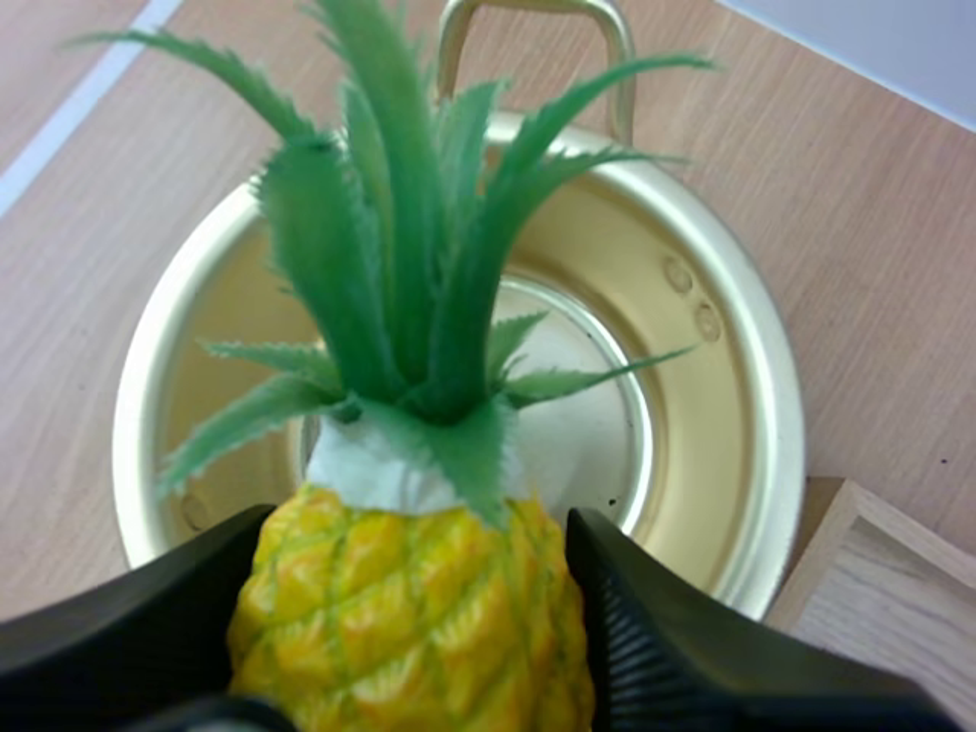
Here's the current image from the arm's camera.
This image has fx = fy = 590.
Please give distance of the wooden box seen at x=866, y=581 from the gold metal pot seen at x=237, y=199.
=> roughly 217mm
